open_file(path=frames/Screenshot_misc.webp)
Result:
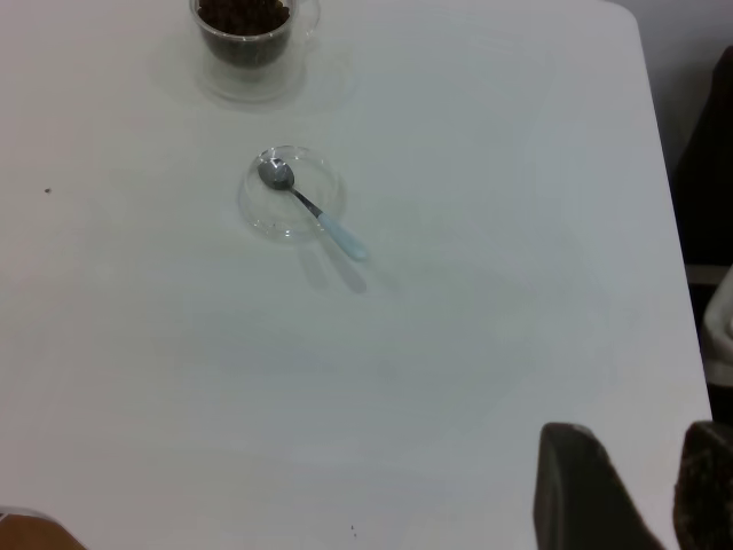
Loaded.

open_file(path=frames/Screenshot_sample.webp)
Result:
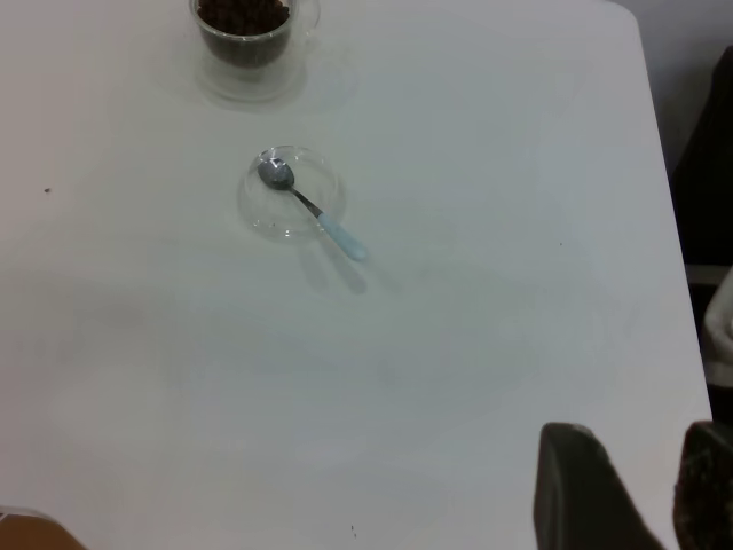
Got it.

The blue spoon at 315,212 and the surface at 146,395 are 0.193 meters apart.
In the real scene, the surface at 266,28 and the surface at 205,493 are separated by 0.371 meters, point to point.
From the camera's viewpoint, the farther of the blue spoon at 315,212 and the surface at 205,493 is the blue spoon at 315,212.
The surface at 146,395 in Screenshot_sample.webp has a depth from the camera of 0.476 meters.
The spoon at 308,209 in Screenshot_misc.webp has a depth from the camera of 0.566 meters.
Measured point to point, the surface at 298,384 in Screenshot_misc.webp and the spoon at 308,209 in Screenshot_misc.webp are 0.152 meters apart.
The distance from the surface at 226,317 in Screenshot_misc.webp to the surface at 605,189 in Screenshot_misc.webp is 0.338 meters.
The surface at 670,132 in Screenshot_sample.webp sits 1.023 meters from the camera.
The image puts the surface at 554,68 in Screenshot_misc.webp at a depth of 0.672 meters.
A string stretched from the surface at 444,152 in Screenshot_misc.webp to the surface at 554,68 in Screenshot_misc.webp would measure 0.159 meters.
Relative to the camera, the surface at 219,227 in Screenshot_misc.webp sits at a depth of 0.551 meters.
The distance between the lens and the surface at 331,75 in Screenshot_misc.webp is 0.644 meters.
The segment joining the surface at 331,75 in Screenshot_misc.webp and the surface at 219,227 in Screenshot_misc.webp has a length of 0.194 meters.
